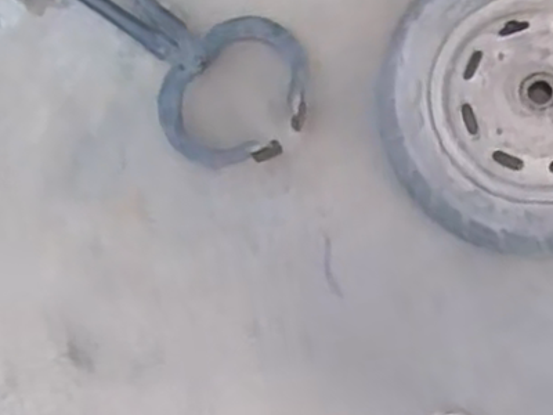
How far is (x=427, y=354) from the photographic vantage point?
1308 mm

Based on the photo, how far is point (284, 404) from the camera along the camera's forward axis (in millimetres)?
1331

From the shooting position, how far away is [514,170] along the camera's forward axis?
122.6 cm

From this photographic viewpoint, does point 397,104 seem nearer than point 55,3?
Yes

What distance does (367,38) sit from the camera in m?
1.315

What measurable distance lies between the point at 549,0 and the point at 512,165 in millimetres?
213

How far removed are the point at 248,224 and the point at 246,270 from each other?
63 mm

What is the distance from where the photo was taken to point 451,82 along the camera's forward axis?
123.6 cm

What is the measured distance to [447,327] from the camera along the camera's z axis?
1.310 metres

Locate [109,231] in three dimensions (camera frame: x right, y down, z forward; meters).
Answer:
(-0.235, 0.034, 1.380)

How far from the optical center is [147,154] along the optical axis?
4.459 feet

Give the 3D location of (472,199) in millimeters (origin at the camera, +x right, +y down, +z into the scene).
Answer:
(245, -10, 1220)

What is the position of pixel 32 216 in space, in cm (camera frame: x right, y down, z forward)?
(-35.0, 1.3, 140.3)

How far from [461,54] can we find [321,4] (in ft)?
0.690

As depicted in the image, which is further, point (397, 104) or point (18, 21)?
point (18, 21)

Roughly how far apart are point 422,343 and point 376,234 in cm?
15.8

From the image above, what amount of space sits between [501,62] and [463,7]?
0.276ft

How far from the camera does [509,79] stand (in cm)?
121.9

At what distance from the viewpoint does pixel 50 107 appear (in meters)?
1.381

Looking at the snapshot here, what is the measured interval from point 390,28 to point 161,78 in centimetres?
31.8

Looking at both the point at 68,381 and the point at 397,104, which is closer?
the point at 397,104
